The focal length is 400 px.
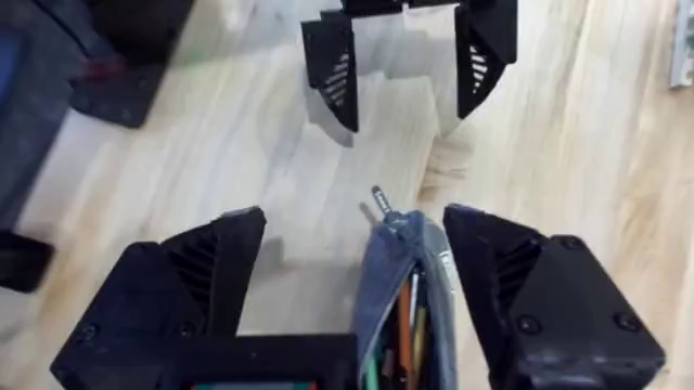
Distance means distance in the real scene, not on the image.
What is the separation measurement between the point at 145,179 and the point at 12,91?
1.16m

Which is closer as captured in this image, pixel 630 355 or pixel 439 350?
pixel 630 355

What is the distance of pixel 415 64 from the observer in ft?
1.43

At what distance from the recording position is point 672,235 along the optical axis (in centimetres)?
44.5

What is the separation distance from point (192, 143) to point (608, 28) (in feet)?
1.62

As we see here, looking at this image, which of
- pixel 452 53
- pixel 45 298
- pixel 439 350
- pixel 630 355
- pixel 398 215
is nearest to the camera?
pixel 630 355

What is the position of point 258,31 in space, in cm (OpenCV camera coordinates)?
(-9.9, -16.8, 42.3)

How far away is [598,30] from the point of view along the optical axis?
46.8cm

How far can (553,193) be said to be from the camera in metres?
0.43

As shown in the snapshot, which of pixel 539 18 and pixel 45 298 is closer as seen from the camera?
pixel 45 298

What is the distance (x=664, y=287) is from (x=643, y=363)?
441mm

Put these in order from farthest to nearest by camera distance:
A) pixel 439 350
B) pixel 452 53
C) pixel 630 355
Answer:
pixel 452 53 > pixel 439 350 > pixel 630 355

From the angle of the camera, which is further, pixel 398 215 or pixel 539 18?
pixel 539 18

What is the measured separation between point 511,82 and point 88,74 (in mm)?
441

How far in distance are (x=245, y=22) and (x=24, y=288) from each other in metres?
0.33

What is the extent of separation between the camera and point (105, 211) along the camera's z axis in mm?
380

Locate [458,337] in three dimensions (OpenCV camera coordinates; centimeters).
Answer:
(10.8, 15.1, 40.3)

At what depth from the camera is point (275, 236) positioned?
395mm

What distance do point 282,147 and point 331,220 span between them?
0.09 meters

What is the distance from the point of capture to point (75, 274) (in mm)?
369

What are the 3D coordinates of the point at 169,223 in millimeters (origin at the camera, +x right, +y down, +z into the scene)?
(-177, 34, 385)

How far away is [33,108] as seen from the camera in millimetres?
1177

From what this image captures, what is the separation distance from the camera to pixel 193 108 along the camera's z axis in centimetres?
40.4
